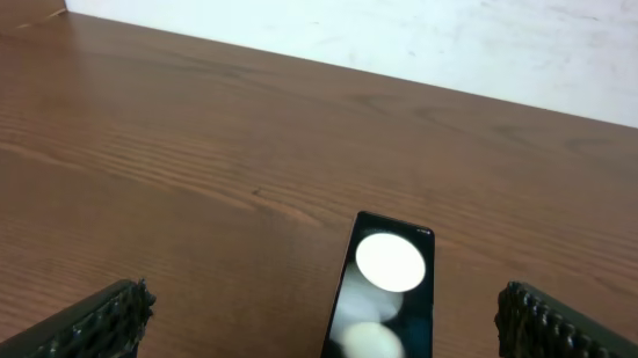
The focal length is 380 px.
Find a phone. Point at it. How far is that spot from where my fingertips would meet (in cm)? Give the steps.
Where the fingertips would meet: pixel (322, 302), depth ~ 9.5 cm
Phone: pixel (378, 331), depth ~ 24.9 cm
Forward = object depth - fingertip depth = 24.9 - 9.5 = 15.4 cm
Right of the fingertips ~ 3.6 cm
Down from the fingertips ~ 7.4 cm
Straight-line distance = sqrt(forward**2 + right**2 + down**2) = sqrt(15.4**2 + 3.6**2 + 7.4**2) = 17.5 cm
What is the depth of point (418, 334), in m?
0.25
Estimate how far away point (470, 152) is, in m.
0.45
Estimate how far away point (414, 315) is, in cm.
26.2
